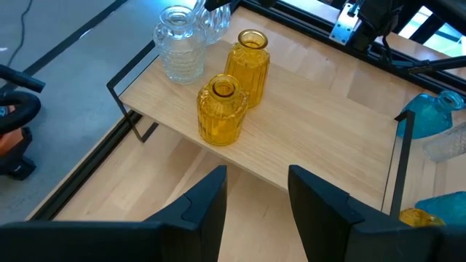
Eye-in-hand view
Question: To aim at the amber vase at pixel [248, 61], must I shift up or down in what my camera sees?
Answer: up

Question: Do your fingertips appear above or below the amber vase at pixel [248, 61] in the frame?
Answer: below

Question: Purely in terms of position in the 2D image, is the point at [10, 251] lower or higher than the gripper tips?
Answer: lower

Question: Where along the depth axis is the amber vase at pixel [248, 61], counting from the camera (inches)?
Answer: approx. 11.4 in

